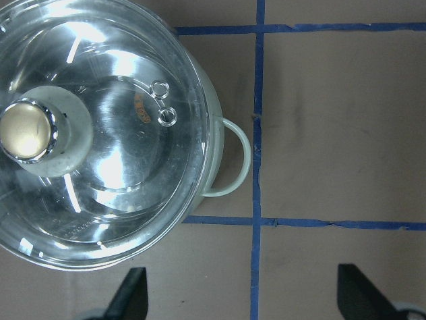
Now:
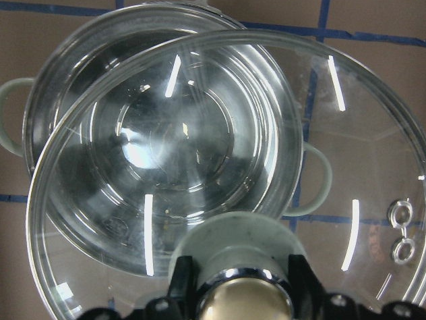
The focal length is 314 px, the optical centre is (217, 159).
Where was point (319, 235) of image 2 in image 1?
[286, 240]
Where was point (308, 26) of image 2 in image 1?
[247, 24]
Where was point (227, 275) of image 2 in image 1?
moved
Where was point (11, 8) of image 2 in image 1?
out of view
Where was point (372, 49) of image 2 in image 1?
[315, 39]
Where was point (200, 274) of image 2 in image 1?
moved
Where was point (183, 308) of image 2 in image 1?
on the gripper
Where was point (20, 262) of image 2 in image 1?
out of view
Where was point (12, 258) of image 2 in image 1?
out of view
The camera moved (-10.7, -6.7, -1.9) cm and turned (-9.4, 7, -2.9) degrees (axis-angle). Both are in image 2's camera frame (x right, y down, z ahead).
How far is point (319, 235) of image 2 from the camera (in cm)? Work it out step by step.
In image 1: (286, 240)
Lens distortion: small
Corrected for the turn = (286, 240) rotated by (9.4, -7, 2.9) degrees = (243, 188)
Disparity in x = 243 − 319 = -76 px
Pixels from centre = 243 − 217 = 26 px
Depth = (focal length × move right − pixels from centre × move ahead) / disparity = (314 × (-10.7) − 26 × (-1.9)) / (-76) = (-3359.8 − (-49.4)) / (-76) = -3310.4 / (-76) = 43.6 cm
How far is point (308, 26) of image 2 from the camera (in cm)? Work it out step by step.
In image 1: (247, 24)
Lens distortion: small
Corrected for the turn = (247, 24) rotated by (9.4, -7, 2.9) degrees = (218, -40)
Disparity in x = 218 − 308 = -90 px
Pixels from centre = 218 − 217 = 1 px
Depth = (focal length × move right − pixels from centre × move ahead) / disparity = (314 × (-10.7) − 1 × (-1.9)) / (-90) = (-3359.8 − (-1.9)) / (-90) = -3357.9 / (-90) = 37.3 cm
